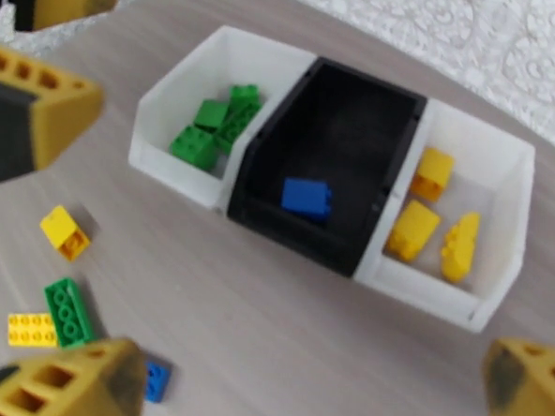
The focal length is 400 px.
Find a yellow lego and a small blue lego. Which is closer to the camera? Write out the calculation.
Yellow lego: at (60, 229), depth ≈ 30.4 cm
Small blue lego: at (305, 197), depth ≈ 34.5 cm
Comparison: 30.4 < 34.5
Closer to the camera: yellow lego
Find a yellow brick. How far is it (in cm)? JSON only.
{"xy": [26, 329], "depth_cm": 26.3}
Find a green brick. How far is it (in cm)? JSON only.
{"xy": [66, 304], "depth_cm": 27.6}
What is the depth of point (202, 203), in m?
0.34
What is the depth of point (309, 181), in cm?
39.5
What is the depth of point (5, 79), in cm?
9.7
